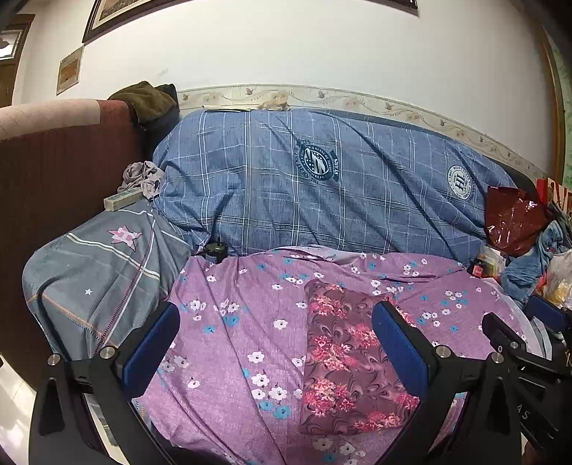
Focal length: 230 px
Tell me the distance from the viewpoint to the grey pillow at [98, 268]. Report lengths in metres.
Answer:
0.346m.
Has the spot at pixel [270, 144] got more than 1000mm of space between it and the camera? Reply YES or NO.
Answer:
NO.
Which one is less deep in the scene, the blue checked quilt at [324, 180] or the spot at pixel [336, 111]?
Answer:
The blue checked quilt at [324, 180].
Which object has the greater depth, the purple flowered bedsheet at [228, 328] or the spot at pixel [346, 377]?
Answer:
The purple flowered bedsheet at [228, 328].
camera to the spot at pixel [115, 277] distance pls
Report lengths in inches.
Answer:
14.2in.
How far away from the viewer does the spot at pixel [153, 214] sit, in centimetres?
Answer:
59.5cm.
